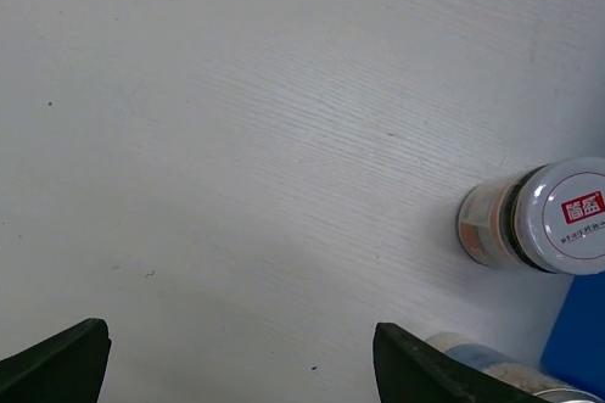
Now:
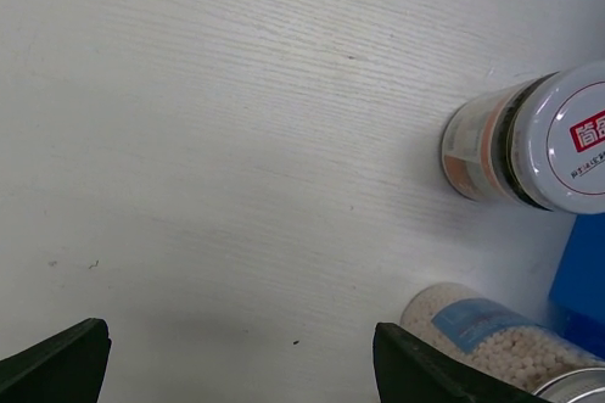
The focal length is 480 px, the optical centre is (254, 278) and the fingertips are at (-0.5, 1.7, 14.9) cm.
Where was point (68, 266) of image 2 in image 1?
[128, 271]
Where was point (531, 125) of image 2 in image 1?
[530, 200]
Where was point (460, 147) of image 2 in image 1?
[474, 215]
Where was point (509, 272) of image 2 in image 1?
[508, 330]
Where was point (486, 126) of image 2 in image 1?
[496, 199]
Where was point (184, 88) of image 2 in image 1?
[252, 140]
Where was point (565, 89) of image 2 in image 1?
[558, 174]
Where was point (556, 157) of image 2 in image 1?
[550, 226]
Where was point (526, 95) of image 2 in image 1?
[528, 177]
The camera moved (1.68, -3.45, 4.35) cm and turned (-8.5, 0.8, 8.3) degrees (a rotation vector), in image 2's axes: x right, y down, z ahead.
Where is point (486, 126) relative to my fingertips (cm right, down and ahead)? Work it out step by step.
Same point in image 1: (496, 199)
Lens distortion: small
Corrected for the turn = (496, 199) rotated by (8.5, -0.8, -8.3) degrees = (478, 89)
Shift in y = 89 - 126 = -37 px
Pixels from centre = 89 - 278 = -189 px
Depth = (focal length · move down - pixels from centre · move ahead) / shift = (480 · (-3.45) - (-189) · 4.35) / (-37) = (-1656 - (-822.15)) / (-37) = -833.85 / (-37) = 22.5 cm
Right of the camera ≈ 11.0 cm
Down from the camera ≈ -7.3 cm
From the fingertips = (right, down, depth) - fingertips = (11.0, -7.3, 22.5) - (-0.5, 1.7, 14.9) = (11.5, -9.0, 7.6) cm
Between the fingers? no
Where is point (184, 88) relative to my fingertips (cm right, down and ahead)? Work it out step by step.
Same point in image 1: (252, 140)
Lens distortion: small
Corrected for the turn = (252, 140) rotated by (8.5, -0.8, -8.3) degrees = (219, 61)
Shift in x = 219 - 184 = 35 px
Pixels from centre = 219 - 254 = -35 px
Depth = (focal length · move right - pixels from centre · move ahead) / shift = (480 · 1.68 - (-35) · 4.35) / 35 = (806.4 - (-152.25)) / 35 = 958.65 / 35 = 27.4 cm
Right of the camera = (x - centre x) · depth / focal length = (184 - 254) · 27.4 / 480 = -4.0 cm
Down from the camera = (y - centre y) · depth / focal length = (88 - 278) · 27.4 / 480 = -10.8 cm
From the fingertips = (right, down, depth) - fingertips = (-4.0, -10.8, 27.4) - (-0.5, 1.7, 14.9) = (-3.5, -12.5, 12.5) cm
Between the fingers? no
